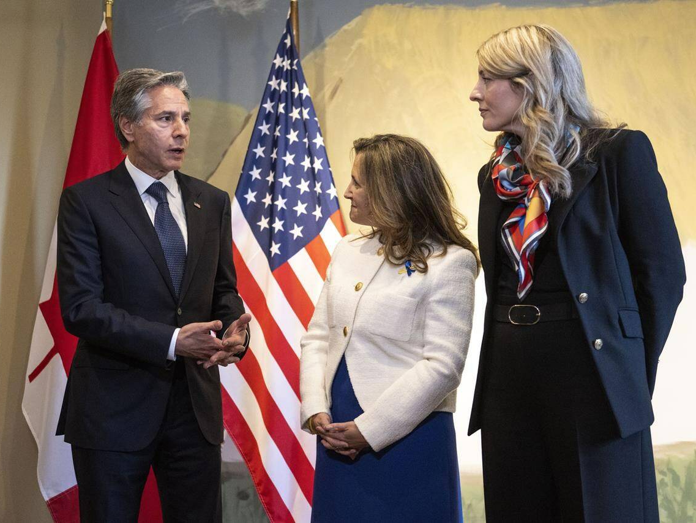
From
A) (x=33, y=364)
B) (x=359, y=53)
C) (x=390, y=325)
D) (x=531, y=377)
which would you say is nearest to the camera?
(x=531, y=377)

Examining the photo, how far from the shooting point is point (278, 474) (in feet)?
10.7

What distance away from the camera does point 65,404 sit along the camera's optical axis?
90.3 inches

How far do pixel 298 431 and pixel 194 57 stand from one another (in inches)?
75.1

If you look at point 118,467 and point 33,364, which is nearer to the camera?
point 118,467

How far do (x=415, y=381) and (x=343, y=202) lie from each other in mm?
1844

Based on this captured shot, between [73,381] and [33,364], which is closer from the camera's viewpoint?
[73,381]

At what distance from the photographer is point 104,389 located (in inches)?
86.3

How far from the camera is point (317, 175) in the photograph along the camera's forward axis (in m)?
3.45

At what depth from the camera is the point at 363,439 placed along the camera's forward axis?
205cm

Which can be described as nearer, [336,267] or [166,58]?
[336,267]

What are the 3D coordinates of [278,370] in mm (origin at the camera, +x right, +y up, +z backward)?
(-294, -461, -3302)

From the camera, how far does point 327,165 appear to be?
3.47 meters

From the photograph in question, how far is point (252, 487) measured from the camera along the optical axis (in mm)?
3706

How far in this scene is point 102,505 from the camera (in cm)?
214

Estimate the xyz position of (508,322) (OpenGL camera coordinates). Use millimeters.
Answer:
(367, -138, -1758)

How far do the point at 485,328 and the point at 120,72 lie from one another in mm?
2674

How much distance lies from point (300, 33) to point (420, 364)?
7.59ft

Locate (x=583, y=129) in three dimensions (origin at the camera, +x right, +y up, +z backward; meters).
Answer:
(0.55, 0.31, -1.79)

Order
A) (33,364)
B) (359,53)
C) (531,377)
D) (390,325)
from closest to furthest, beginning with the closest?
(531,377)
(390,325)
(33,364)
(359,53)

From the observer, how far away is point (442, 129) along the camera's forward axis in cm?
379

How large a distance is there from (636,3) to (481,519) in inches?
102

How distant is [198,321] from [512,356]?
1011mm
